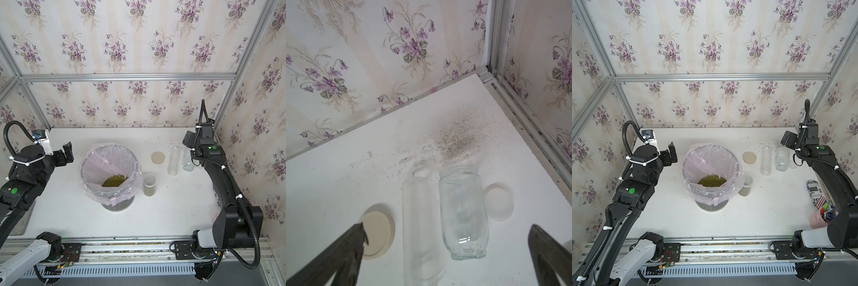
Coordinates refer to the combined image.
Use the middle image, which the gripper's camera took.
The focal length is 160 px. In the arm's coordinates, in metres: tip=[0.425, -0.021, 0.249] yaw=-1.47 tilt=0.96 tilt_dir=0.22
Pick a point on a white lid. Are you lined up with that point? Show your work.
White lid: at (499, 201)
Going straight down, the gripper lands at: (466, 233)
Offset right in the picture: about 0.069 m
Offset up in the picture: about 0.053 m
Picture right, in the arm's axes = (cos(yaw), sin(yaw)) = (cos(-1.47), sin(-1.47)) = (0.101, -0.995)
Picture up, in the arm's axes = (-sin(yaw), cos(yaw)) = (0.995, 0.101)
Move = offset right * picture right + offset up * picture up = 0.069 * (0.101, -0.995) + 0.053 * (0.995, 0.101) = (0.060, -0.063) m
Goal = tip + move = (0.425, -0.021) + (0.060, -0.063) = (0.485, -0.084) m
Length of the move = sqrt(0.060^2 + (-0.063)^2) = 0.087 m
Lined up (within 0.02 m)? 0.087 >= 0.02, so no
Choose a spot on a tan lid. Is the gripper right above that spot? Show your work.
Tan lid: at (379, 230)
Going straight down, the gripper lands at: (466, 233)
Offset right in the picture: about -0.173 m
Offset up in the picture: about 0.002 m
Picture right, in the arm's axes = (cos(yaw), sin(yaw)) = (cos(-1.47), sin(-1.47)) = (0.101, -0.995)
Picture up, in the arm's axes = (-sin(yaw), cos(yaw)) = (0.995, 0.101)
Move = offset right * picture right + offset up * picture up = -0.173 * (0.101, -0.995) + 0.002 * (0.995, 0.101) = (-0.015, 0.172) m
Goal = tip + move = (0.425, -0.021) + (-0.015, 0.172) = (0.410, 0.151) m
Length of the move = sqrt((-0.015)^2 + 0.172^2) = 0.173 m
Lined up (within 0.02 m)? 0.173 >= 0.02, so no
